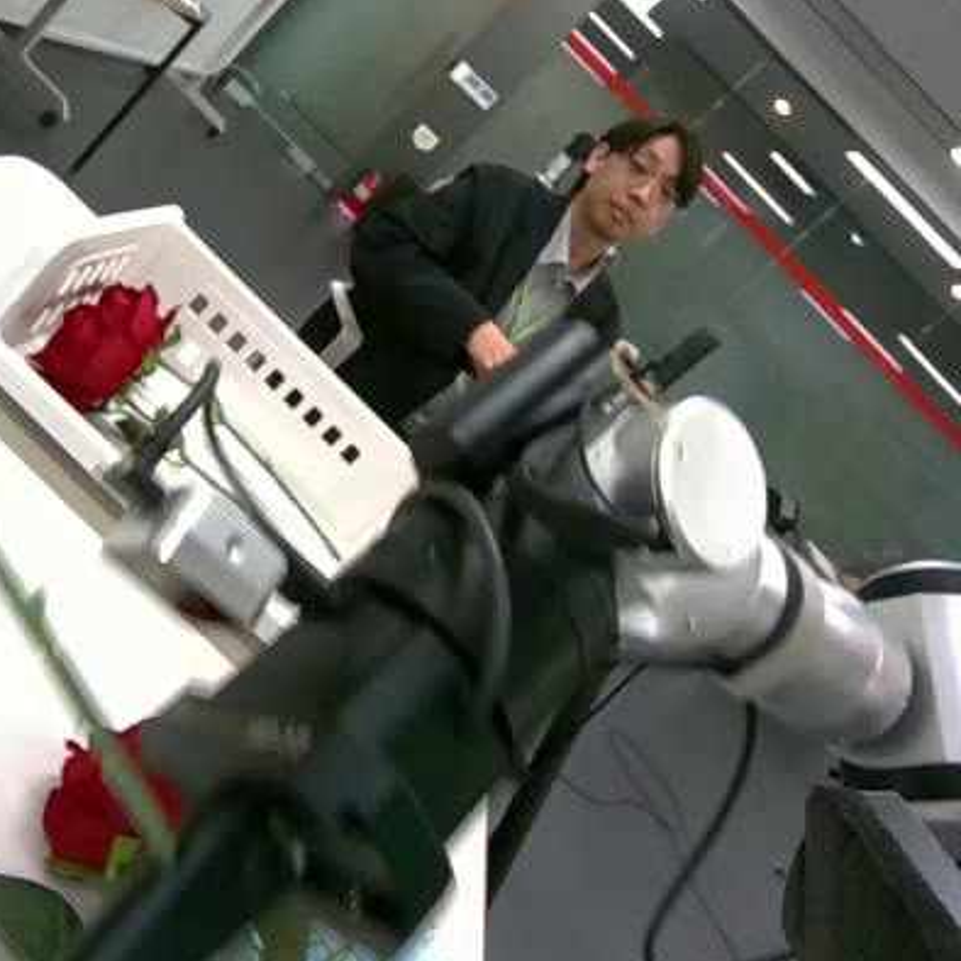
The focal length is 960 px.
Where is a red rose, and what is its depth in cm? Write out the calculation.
Position in the image: (98, 347)
Endpoints: (71, 306), (140, 375)
Span in pixels = sqrt((140 - 71)^2 + (375 - 306)^2) = 98 px
Physical span: about 8.1 cm
Depth = focal length * physical span / span in pixels = 960 * 8.1 / 98 = 79.3 cm
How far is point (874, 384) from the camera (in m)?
4.812
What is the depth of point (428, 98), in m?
5.317
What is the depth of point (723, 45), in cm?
491.3
